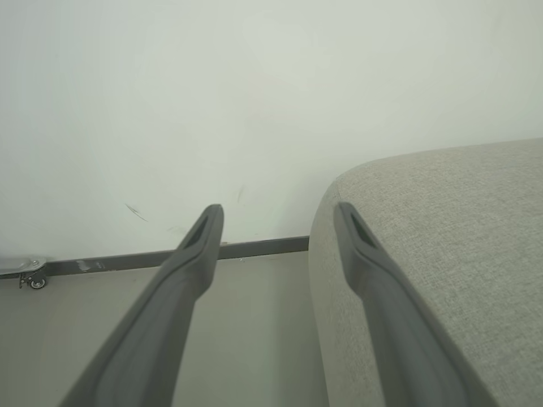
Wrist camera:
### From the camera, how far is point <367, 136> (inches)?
Maybe 24.3in.

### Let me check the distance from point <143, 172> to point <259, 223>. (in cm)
30.6cm

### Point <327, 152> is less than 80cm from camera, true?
Yes

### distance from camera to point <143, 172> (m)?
0.652m.

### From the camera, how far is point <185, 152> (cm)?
Maybe 63.1cm.

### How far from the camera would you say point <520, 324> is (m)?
Its depth is about 0.156m.

